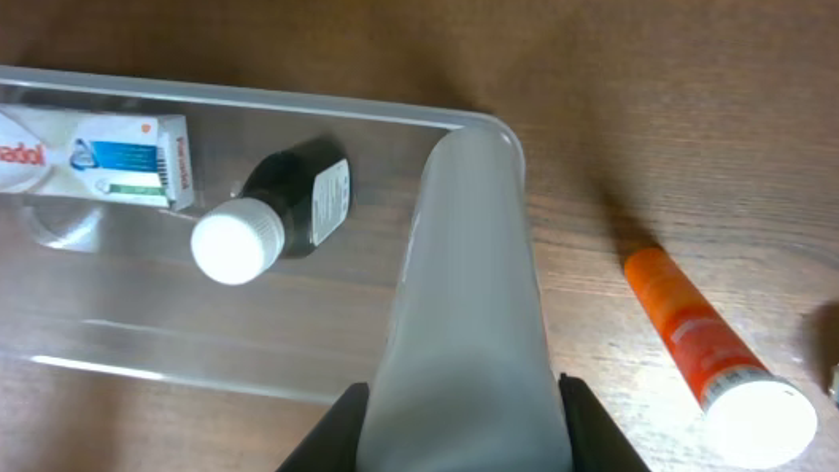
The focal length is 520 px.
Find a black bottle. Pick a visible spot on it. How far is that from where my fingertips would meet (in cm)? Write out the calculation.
Where the fingertips would meet: pixel (440, 411), depth ~ 9.5 cm
Black bottle: pixel (272, 224), depth ~ 20.1 cm
Ahead = object depth - fingertip depth = 20.1 - 9.5 = 10.6 cm
Right of the fingertips ~ -6.6 cm
Down from the fingertips ~ -3.4 cm
Total distance = sqrt(ahead**2 + right**2 + down**2) = sqrt(10.6**2 + (-6.6)**2 + (-3.4)**2) = 12.9 cm
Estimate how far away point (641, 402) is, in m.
0.331
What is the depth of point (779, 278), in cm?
29.7
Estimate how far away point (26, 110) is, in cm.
27.5
